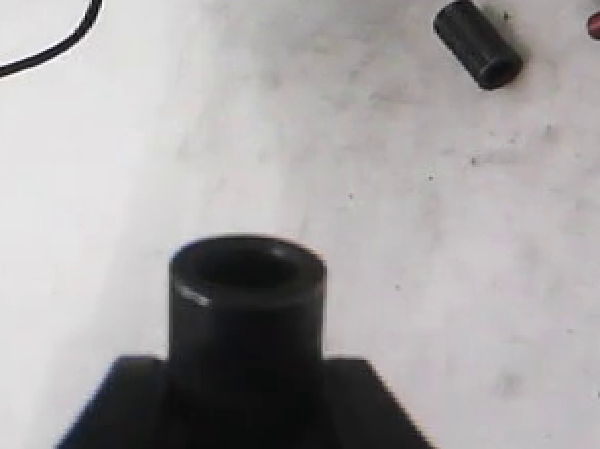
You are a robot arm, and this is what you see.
how far away is the sleeve at <247, 309> from the camera in this shot
A rough figure will do.
4 inches
Looking at this photo, what's the depth of the surface at <98, 116>? A rough figure will do.
22 inches
I need to know which is nearer the camera, the surface at <320, 177> or the surface at <291, 376>.
the surface at <291, 376>
Depth of the surface at <47, 242> from the viewer? A rough figure will do.
23 inches
